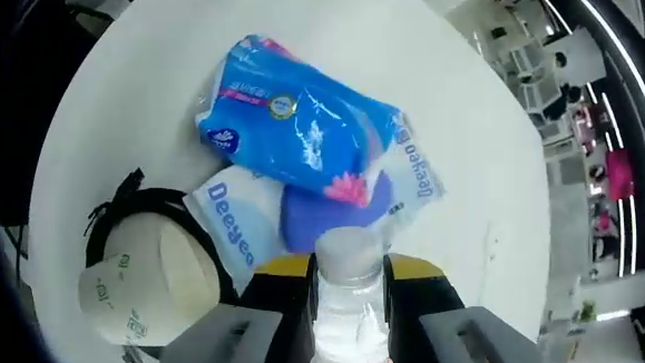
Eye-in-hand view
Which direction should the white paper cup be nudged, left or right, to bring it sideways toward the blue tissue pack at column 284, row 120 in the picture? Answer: right
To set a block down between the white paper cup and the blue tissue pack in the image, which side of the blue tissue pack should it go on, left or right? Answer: left
